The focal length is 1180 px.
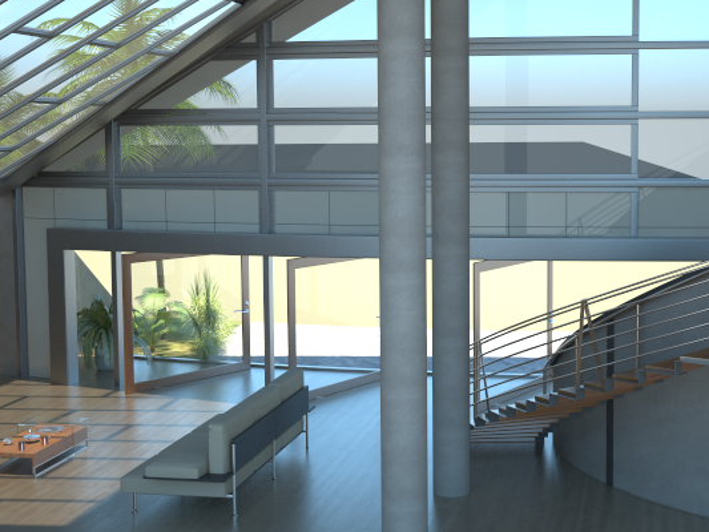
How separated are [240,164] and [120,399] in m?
3.62

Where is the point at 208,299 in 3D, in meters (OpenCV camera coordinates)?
(-2.16, 0.50, 17.83)

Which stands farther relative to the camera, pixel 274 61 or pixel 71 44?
pixel 274 61

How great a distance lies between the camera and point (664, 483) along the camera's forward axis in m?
11.4

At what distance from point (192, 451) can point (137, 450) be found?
5.71 ft

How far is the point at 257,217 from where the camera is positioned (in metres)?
16.4

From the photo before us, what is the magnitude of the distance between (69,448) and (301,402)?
8.75ft

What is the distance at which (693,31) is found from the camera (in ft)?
48.3

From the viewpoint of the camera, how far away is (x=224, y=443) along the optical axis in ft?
37.2

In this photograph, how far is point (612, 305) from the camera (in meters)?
24.5

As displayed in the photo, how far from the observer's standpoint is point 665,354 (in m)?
11.2

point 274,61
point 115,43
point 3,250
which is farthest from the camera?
point 3,250

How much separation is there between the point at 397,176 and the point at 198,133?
784 cm

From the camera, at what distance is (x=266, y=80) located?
52.9 ft

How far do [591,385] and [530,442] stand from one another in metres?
3.53

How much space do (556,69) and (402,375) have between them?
6972 millimetres

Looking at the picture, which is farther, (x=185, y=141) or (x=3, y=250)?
(x=3, y=250)

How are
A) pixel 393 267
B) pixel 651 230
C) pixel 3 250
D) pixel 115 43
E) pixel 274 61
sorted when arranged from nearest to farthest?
pixel 393 267
pixel 115 43
pixel 651 230
pixel 274 61
pixel 3 250

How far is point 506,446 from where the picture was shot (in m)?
13.7

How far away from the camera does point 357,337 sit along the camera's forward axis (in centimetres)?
1702

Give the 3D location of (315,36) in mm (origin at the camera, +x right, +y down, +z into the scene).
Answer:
(-513, -3079, 15836)

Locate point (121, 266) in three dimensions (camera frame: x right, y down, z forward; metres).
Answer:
(-3.21, 0.00, 16.70)

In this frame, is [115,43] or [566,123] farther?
[566,123]
